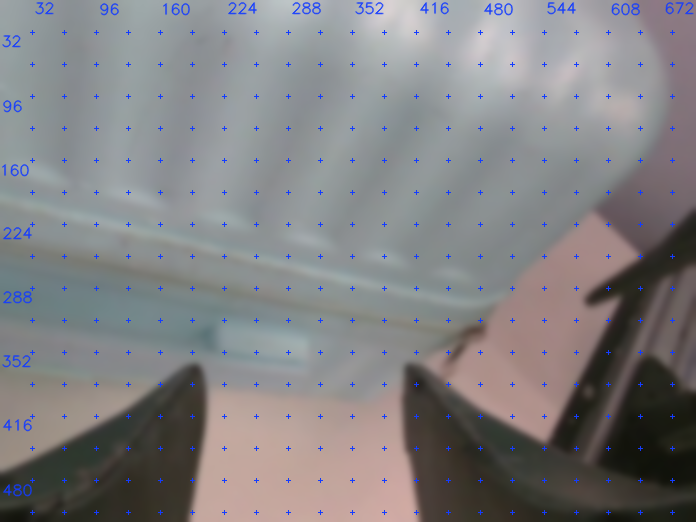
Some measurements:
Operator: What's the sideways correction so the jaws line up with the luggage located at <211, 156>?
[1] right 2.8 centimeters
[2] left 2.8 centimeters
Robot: 2
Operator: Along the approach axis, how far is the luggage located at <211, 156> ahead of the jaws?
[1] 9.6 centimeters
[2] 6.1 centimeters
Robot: 2
